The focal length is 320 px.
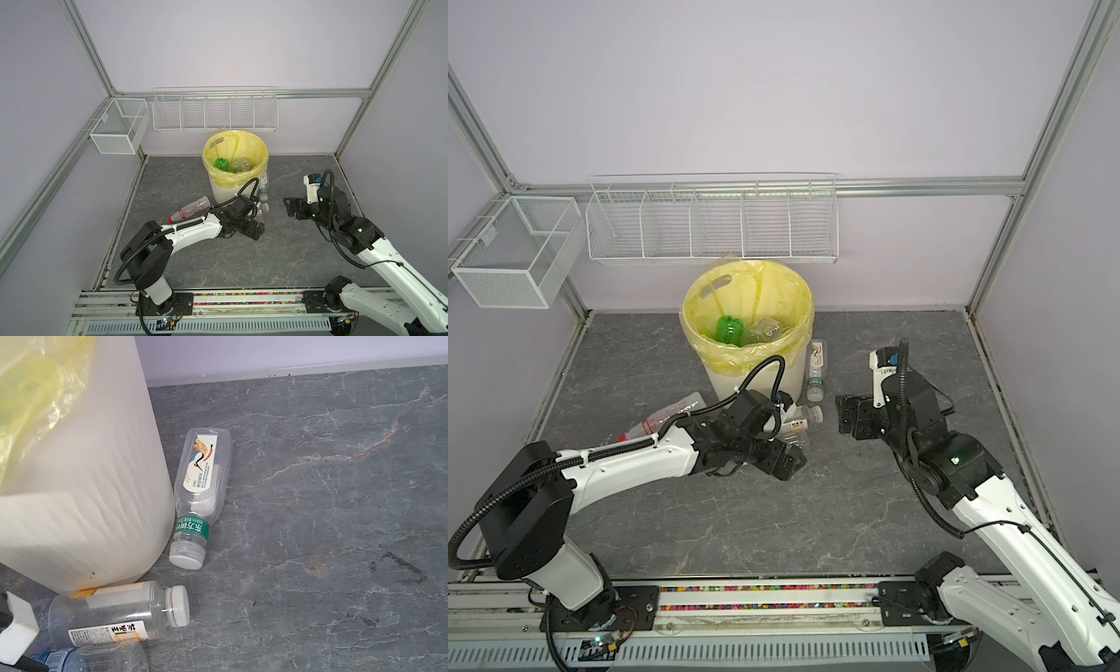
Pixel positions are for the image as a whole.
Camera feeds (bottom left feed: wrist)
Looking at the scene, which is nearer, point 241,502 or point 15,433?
point 15,433

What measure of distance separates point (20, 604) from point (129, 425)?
15.0 cm

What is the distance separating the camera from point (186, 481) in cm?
38.2

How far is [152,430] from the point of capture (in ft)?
1.050

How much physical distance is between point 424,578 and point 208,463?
248 mm

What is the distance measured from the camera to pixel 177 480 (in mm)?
390

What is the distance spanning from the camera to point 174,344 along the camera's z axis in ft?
1.826

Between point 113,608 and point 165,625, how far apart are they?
5.7 cm

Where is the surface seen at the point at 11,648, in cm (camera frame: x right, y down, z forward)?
(-12.8, 8.1, 16.7)

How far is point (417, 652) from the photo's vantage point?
32.3cm

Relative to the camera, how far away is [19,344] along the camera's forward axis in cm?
15.2

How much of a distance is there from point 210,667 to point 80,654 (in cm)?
13.4

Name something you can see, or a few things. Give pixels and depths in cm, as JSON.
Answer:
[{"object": "white-and-orange-labelled bottle", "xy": [117, 614], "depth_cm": 30.4}, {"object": "green-labelled bottle", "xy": [196, 497], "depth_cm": 37.7}]

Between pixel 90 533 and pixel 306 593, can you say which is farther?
pixel 306 593

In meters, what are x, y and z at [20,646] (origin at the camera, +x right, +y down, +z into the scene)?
(-0.124, 0.081, 0.170)

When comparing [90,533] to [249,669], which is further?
[249,669]

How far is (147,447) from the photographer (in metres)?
0.301

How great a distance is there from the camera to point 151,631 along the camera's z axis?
0.307 m
